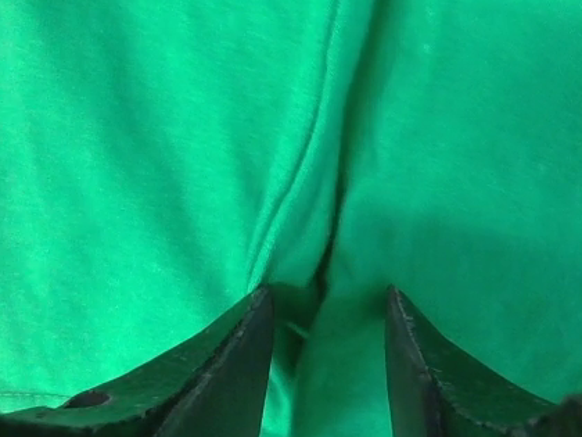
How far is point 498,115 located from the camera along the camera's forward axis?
124 millimetres

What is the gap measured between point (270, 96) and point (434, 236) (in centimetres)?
5.4

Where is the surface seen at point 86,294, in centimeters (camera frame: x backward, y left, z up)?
(-17.3, 6.2, -2.3)

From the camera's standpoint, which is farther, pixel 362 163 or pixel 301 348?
pixel 301 348

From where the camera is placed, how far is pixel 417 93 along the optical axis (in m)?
0.12

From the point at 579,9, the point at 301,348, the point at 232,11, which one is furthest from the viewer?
the point at 301,348

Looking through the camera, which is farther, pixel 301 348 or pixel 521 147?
pixel 301 348

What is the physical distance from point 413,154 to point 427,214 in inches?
0.63

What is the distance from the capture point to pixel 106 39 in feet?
0.47

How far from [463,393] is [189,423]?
0.127 feet

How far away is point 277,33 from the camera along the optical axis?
131mm

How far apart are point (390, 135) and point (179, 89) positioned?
0.06 m

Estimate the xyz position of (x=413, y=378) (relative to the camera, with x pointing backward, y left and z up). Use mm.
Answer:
(-87, -20, -26)

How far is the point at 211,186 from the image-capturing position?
5.92 inches

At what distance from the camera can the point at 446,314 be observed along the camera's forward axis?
144 millimetres

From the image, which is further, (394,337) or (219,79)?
(219,79)

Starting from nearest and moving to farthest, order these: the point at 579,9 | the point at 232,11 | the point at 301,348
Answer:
the point at 579,9 < the point at 232,11 < the point at 301,348

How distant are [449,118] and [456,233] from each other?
0.03 metres

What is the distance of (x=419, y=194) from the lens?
0.439 ft

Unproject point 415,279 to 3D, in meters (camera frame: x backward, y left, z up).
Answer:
(-0.143, -0.033, -0.016)

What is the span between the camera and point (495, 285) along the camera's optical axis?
0.454 ft

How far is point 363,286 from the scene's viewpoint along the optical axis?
146 mm

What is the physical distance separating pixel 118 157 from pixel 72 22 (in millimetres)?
35
